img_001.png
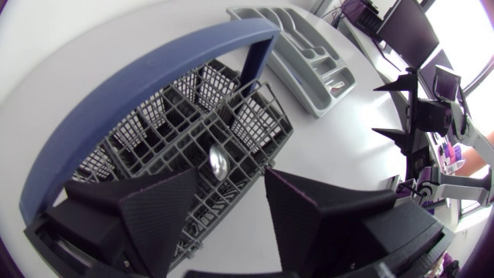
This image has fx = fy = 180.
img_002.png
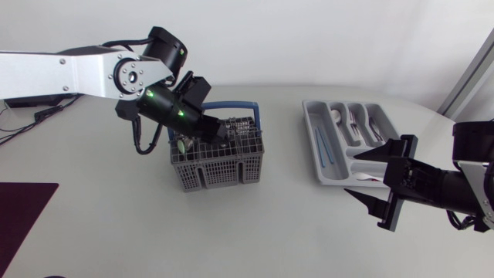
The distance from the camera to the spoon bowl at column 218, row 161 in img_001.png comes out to 14.0 cm.
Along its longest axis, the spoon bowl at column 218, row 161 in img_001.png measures 3.1 cm.
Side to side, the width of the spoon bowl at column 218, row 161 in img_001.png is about 1.7 cm.
